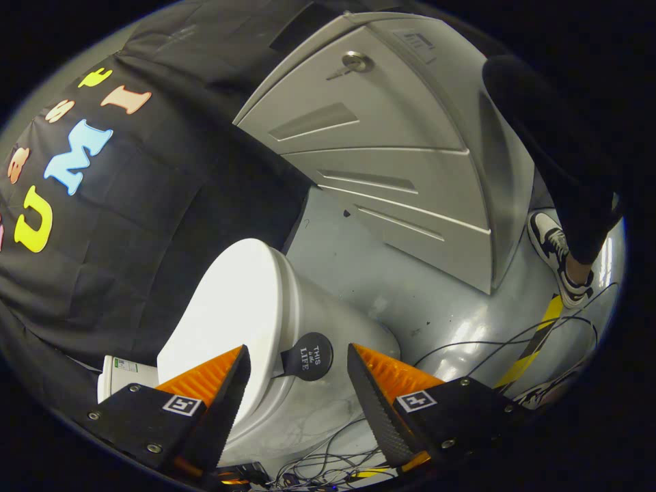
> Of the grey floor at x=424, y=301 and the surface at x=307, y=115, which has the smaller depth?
Going with the surface at x=307, y=115.
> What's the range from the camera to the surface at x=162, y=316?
76.0cm from the camera.
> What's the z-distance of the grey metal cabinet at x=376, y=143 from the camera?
Roughly 18.1cm.
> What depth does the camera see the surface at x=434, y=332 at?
The depth is 43.3cm.
